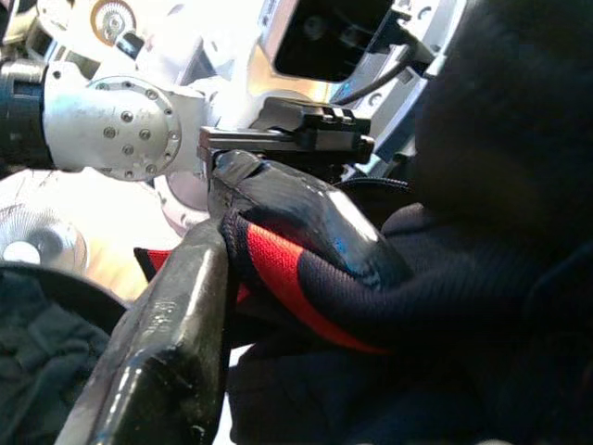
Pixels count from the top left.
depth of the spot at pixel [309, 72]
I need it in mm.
142 mm, roughly.
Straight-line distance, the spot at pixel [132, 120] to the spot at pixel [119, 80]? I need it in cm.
~2.2 cm
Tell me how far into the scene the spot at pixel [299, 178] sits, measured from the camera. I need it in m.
Estimated at 0.076 m.
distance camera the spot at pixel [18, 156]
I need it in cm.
That's 19.6 cm.
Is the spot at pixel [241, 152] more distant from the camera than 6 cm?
yep
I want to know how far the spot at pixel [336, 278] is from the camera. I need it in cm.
Roughly 6.3 cm from the viewpoint.
